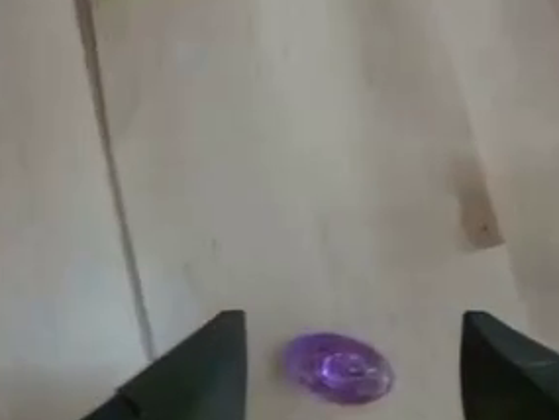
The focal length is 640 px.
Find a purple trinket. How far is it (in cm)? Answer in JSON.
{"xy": [334, 364], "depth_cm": 14.3}
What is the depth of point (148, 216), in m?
0.144
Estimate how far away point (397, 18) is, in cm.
15.9
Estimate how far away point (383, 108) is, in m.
0.155
